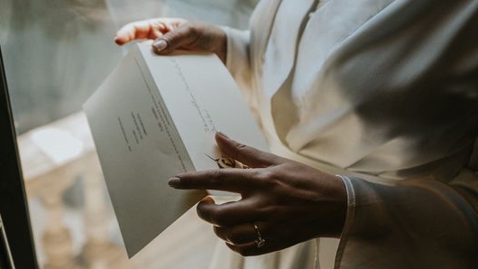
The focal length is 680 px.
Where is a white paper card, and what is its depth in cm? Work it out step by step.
Position in the image: (161, 134)
Edges: (127, 254), (196, 53)
Size in pixels = sqrt((196 - 127)**2 + (254 - 53)**2) = 213 px
Physical size ~ 21.8 cm
Distance = focal length * physical size / size in pixels = 680 * 21.8 / 213 = 69.6 cm
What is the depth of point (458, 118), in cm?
69.3
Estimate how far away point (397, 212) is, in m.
0.695
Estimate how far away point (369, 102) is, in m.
0.716
